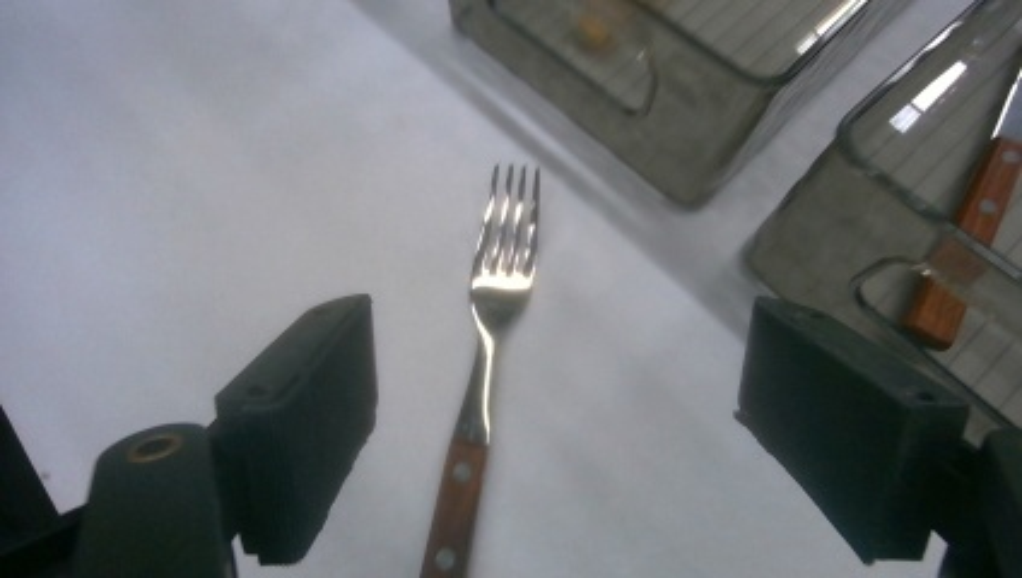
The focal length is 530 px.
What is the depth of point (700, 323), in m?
0.198
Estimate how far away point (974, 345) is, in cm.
18.9
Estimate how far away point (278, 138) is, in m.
0.233
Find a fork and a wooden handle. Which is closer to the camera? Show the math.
Fork: at (509, 239), depth ≈ 21.2 cm
Wooden handle: at (449, 547), depth ≈ 17.2 cm
Comparison: 17.2 < 21.2
Answer: wooden handle
